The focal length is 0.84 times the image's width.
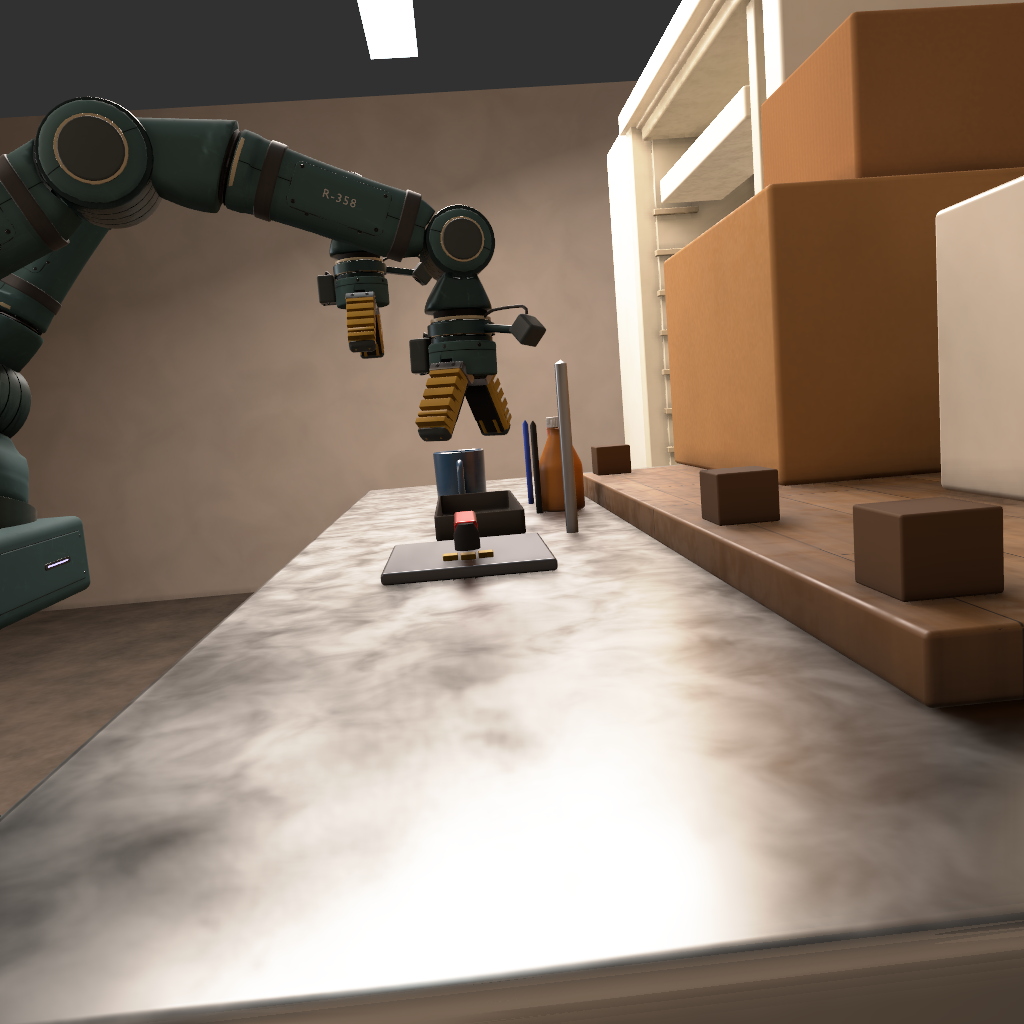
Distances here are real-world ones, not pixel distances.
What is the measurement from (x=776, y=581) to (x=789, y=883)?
0.358 m

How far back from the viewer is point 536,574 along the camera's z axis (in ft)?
2.848

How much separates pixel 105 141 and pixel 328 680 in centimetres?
53.4

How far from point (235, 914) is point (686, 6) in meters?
2.454

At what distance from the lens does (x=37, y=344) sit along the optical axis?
113.8 cm

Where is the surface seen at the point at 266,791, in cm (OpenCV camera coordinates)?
(-11.3, 12.9, 39.8)

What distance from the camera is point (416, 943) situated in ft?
0.897

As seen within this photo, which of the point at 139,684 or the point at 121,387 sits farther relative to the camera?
the point at 121,387

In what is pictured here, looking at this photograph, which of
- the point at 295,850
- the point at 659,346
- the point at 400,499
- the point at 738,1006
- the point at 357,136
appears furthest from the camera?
the point at 357,136

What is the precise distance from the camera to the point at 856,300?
1095 mm

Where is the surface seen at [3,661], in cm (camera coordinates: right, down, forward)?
(-250.9, 73.8, 426.5)

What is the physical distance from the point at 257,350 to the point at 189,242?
2.493 feet

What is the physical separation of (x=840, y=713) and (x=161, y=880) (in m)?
0.320

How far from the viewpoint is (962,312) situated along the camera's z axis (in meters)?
0.886

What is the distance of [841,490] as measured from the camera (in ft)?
3.372

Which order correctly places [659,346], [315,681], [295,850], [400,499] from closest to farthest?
1. [295,850]
2. [315,681]
3. [400,499]
4. [659,346]

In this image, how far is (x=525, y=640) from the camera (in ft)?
2.043

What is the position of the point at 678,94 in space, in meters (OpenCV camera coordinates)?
(0.502, -1.258, 2.606)

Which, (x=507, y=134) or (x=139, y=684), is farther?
(x=507, y=134)

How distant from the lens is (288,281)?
211.67 inches

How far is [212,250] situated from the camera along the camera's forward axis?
5326 millimetres

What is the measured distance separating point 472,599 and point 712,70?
7.235 feet

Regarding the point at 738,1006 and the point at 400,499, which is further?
the point at 400,499
